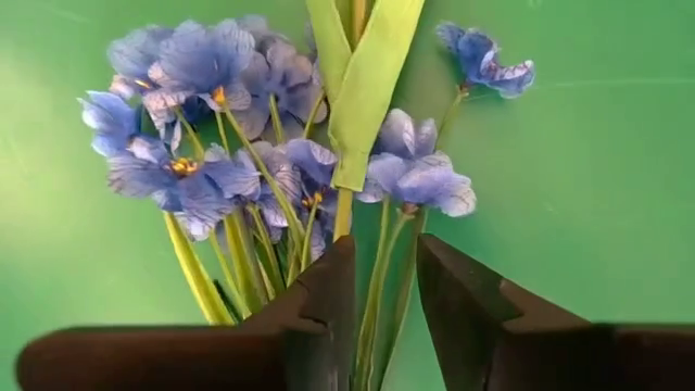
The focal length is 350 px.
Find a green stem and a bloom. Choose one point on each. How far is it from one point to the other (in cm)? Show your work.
Green stem: pixel (274, 102), depth ≈ 12.3 cm
Bloom: pixel (469, 43), depth ≈ 12.0 cm
Difference across the image ≈ 7.0 cm
Depth difference = 12.3 − 12.0 = 0.3 cm
Straight-line distance = √(difference across the image² + depth difference²) = √(7.0² + 0.3²) = 7.0 cm
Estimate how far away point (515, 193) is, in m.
0.127
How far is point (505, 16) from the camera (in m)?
0.126
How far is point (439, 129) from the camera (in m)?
0.131
